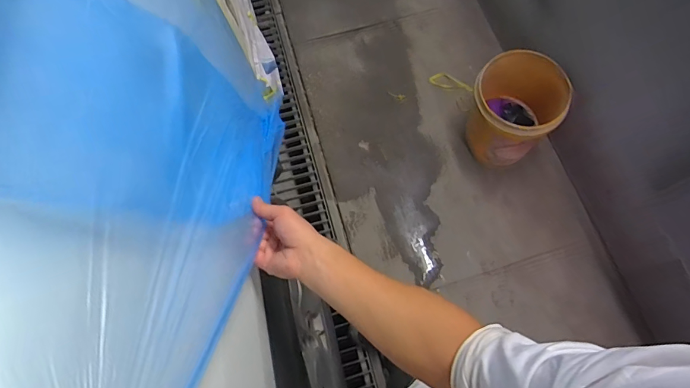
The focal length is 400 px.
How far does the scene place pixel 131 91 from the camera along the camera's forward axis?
0.443 m

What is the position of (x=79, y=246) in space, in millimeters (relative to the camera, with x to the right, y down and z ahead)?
(-200, 40, 316)

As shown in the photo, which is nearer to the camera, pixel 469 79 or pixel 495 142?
pixel 495 142

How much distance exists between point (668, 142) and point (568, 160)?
1.487 feet

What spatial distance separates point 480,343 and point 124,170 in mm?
370

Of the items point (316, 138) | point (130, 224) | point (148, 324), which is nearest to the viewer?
point (148, 324)

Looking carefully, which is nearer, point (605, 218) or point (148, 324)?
point (148, 324)

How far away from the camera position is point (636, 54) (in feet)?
3.211

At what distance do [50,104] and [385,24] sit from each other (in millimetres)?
1635

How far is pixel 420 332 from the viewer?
1.291 feet

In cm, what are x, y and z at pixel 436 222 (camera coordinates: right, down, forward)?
(34.3, 10.6, 147.9)

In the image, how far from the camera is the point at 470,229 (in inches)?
56.97

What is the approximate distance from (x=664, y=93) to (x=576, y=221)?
58.8 cm

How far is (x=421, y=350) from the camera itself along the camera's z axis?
390 mm

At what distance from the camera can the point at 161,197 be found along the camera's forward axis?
426 mm

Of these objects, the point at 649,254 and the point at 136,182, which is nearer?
the point at 136,182

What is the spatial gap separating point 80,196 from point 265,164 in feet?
1.194

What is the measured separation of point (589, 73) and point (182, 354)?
1.370m

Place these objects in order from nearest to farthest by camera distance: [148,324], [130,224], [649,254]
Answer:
1. [148,324]
2. [130,224]
3. [649,254]

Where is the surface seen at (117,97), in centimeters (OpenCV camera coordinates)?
(-23.3, -10.0, 42.3)

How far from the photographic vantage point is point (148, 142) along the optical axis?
1.439 feet

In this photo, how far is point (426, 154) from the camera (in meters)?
1.554

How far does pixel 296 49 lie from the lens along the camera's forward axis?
69.75 inches
